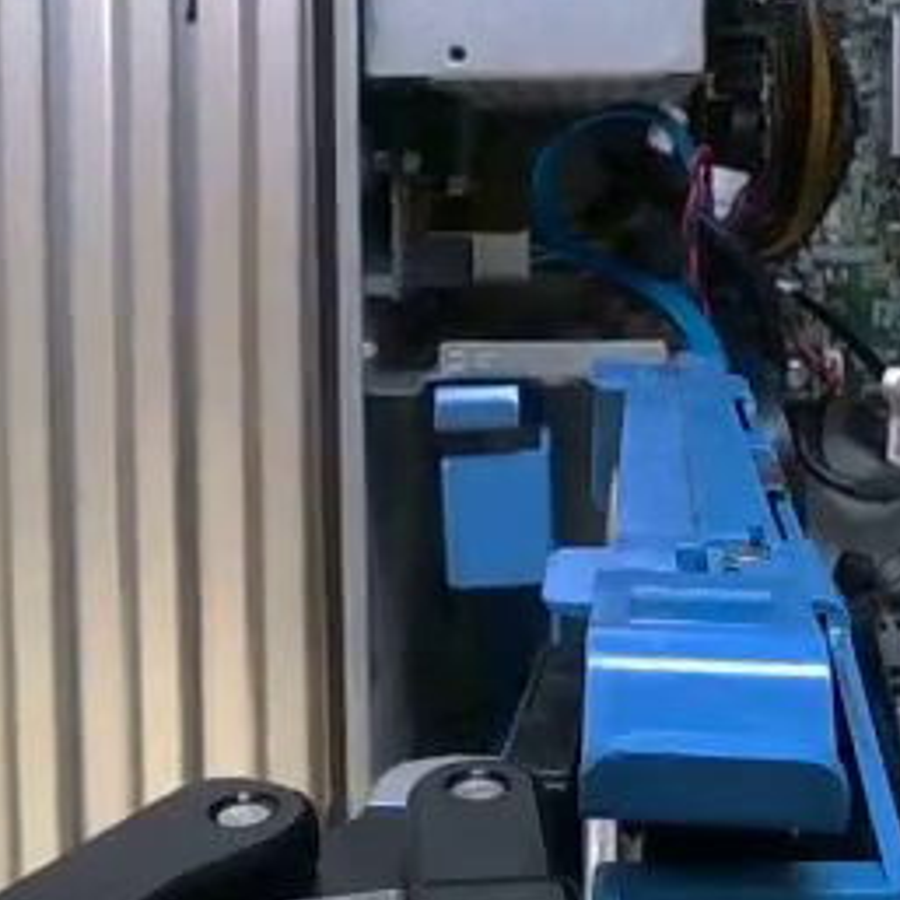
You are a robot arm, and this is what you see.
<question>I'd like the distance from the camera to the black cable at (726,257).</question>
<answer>12.7 inches.</answer>
